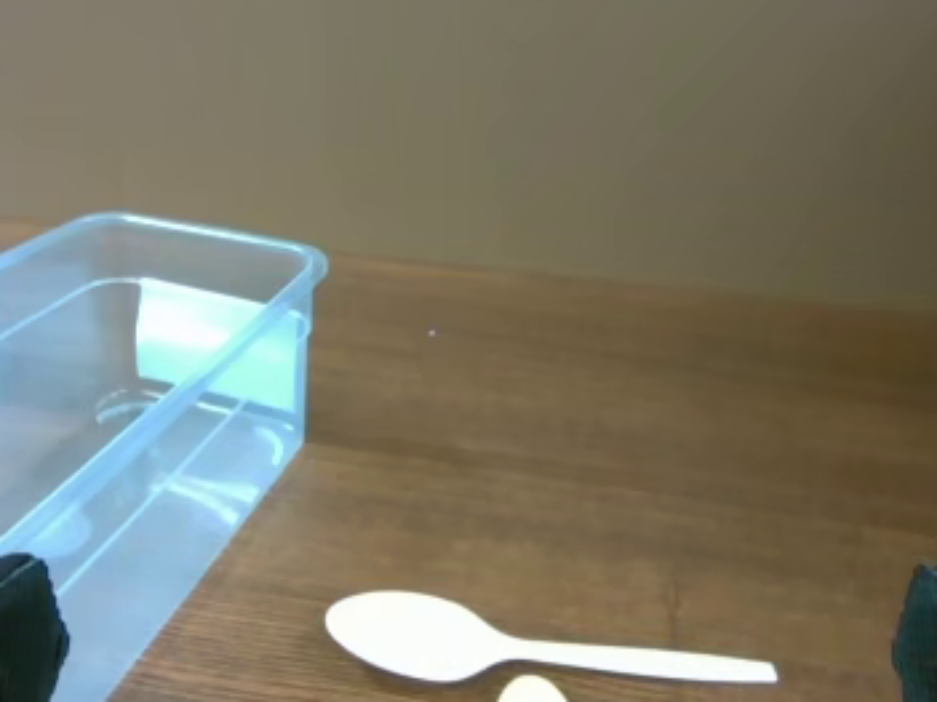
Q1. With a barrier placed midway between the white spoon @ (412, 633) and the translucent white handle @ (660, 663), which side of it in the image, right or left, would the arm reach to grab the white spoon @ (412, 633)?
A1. Left.

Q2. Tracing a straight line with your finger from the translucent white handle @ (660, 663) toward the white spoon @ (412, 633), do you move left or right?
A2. Left.

